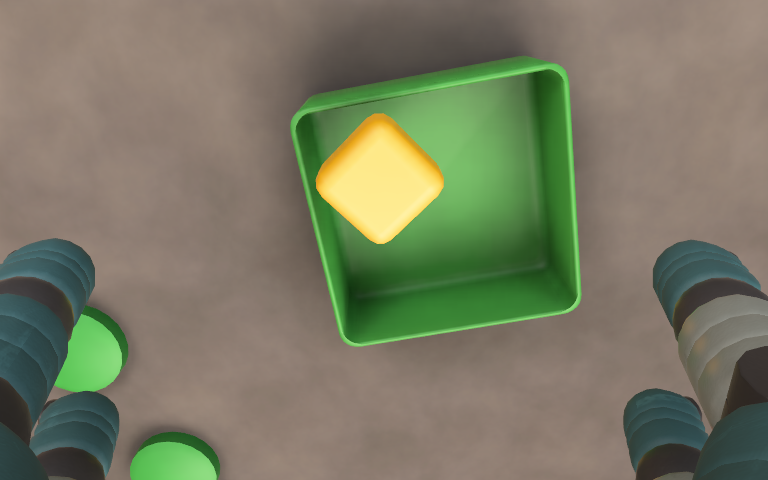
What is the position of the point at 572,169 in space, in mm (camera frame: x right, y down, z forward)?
(90, -34, 272)

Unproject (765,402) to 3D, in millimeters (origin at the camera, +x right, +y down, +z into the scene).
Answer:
(45, 19, 66)

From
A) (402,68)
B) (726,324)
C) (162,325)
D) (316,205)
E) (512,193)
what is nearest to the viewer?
(726,324)

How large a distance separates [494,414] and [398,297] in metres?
0.118

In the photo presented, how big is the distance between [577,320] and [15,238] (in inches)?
13.82

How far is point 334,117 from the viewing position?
0.313m

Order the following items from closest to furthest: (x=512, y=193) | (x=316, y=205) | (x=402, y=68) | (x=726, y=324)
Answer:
(x=726, y=324), (x=316, y=205), (x=402, y=68), (x=512, y=193)

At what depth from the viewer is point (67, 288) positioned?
0.338ft

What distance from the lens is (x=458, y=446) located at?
40.2 centimetres

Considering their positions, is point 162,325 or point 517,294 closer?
point 517,294

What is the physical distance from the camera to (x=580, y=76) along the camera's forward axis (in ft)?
1.016

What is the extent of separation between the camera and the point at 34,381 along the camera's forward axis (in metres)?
0.079

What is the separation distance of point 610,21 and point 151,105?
0.252 meters

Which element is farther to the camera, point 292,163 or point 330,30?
point 292,163

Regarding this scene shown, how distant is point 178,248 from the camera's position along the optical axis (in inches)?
13.56

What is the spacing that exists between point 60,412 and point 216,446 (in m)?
0.302

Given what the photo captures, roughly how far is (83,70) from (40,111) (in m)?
0.035

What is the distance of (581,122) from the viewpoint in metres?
0.319

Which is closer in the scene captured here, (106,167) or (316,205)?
(316,205)

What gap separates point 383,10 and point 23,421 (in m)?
0.270

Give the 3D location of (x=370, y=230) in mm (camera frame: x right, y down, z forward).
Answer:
(-6, -4, 251)

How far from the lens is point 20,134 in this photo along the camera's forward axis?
0.318 meters

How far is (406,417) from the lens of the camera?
39.2 centimetres
